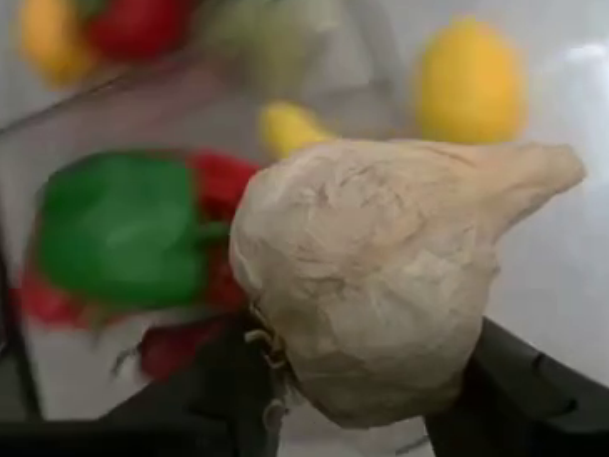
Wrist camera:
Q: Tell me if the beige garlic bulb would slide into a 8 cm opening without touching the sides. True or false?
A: True
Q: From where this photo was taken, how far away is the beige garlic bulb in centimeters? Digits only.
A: 7.5
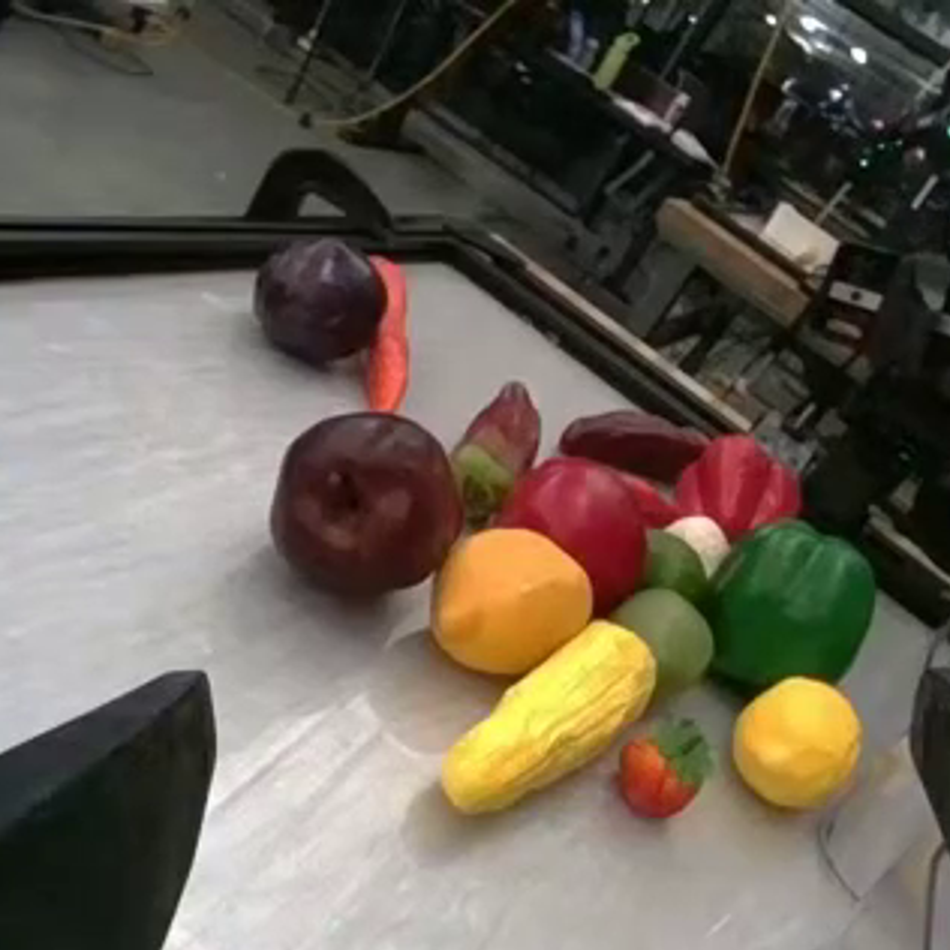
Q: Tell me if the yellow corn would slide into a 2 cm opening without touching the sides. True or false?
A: False
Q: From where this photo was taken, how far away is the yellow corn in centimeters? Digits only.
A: 32.3
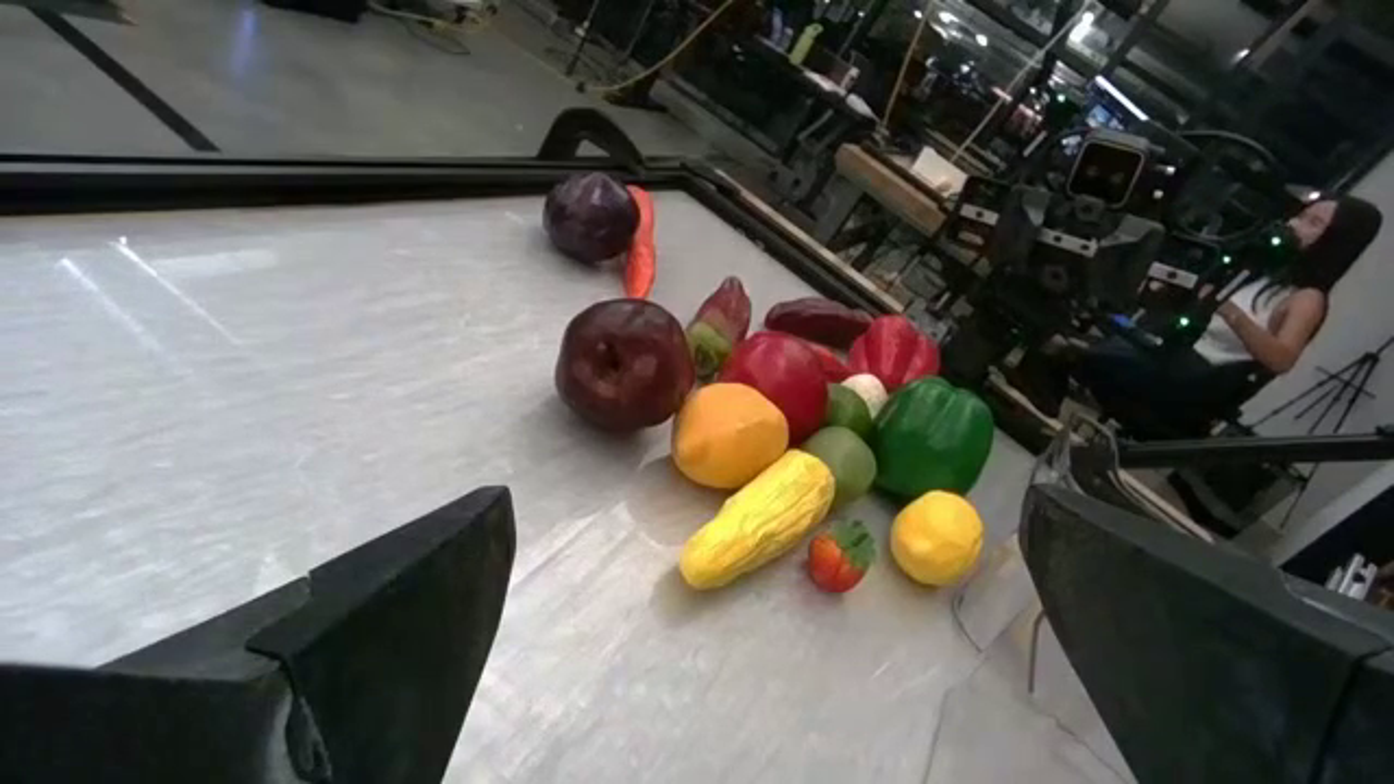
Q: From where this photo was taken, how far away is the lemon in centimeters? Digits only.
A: 38.9
